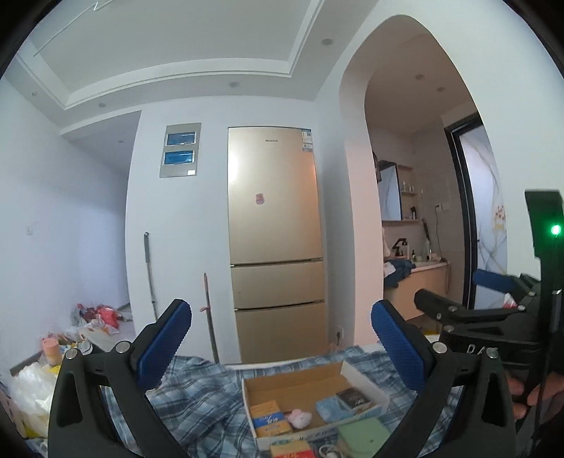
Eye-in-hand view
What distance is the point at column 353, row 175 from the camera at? Somewhere near 1386 millimeters.
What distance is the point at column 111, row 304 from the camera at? Somewhere near 2473 millimeters.
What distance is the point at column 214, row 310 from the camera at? Somewhere near 1579 millimeters.
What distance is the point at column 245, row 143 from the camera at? Somewhere near 1176 millimeters.
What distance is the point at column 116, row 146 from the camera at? Somewhere near 2085 millimeters.
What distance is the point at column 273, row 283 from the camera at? Somewhere near 1169 millimeters.
